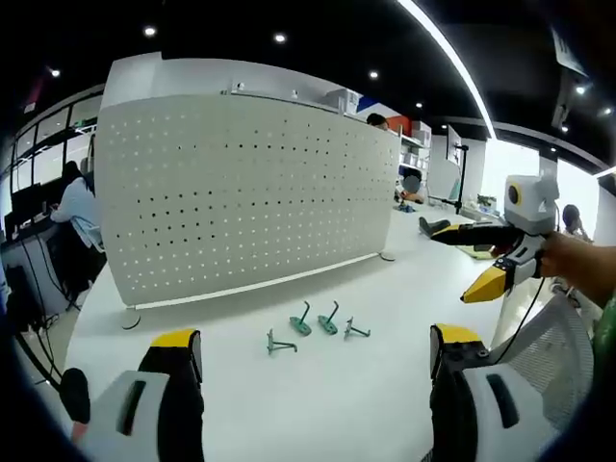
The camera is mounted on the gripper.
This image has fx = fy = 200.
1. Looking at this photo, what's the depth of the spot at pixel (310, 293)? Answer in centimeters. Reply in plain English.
The spot at pixel (310, 293) lies at roughly 41.6 centimeters from the camera.
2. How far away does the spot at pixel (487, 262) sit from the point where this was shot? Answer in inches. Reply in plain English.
The spot at pixel (487, 262) lies at roughly 24.1 inches from the camera.
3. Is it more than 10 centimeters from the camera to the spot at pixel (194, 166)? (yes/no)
yes
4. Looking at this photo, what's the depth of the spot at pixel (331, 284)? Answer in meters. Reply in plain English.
The spot at pixel (331, 284) sits 0.455 meters from the camera.
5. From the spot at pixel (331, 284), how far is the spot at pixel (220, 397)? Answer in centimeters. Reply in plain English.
From the spot at pixel (331, 284) to the spot at pixel (220, 397) it is 33.5 centimeters.
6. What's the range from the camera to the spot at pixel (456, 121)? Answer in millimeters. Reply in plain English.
In this image, the depth of the spot at pixel (456, 121) is roughly 3542 millimeters.
